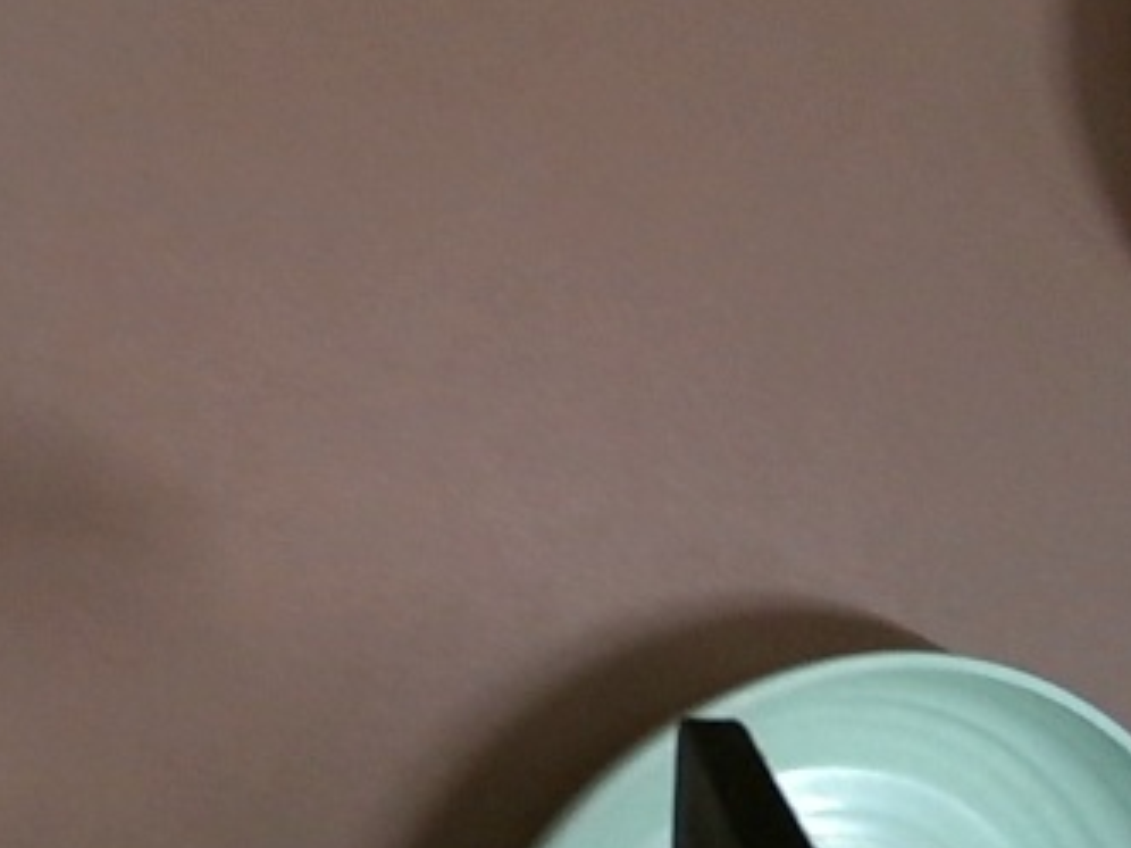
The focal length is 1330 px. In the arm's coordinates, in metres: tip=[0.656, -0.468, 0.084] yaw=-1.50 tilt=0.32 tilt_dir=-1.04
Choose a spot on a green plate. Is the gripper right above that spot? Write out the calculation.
Green plate: pixel (962, 778)
Where the gripper would land: (182, 633)
Gap right in the image ≈ 0.166 m
Gap up in the image ≈ -0.042 m
Image right, in the arm's axes = (cos(yaw), sin(yaw)) = (cos(-1.50), sin(-1.50)) = (0.071, -0.997)
Image up, in the arm's axes = (-sin(yaw), cos(yaw)) = (0.997, 0.071)
Move = gap right × image right + gap up × image up = 0.166 × (0.071, -0.997) + (-0.042) × (0.997, 0.071) = (-0.030, -0.168) m
New position = tip + move = (0.656, -0.468) + (-0.030, -0.168) = (0.626, -0.636) m
Length of the move = √((-0.030)² + (-0.168)²) = 0.171 m
Lined up (within 0.02 m)? 0.171 ≥ 0.02, so no
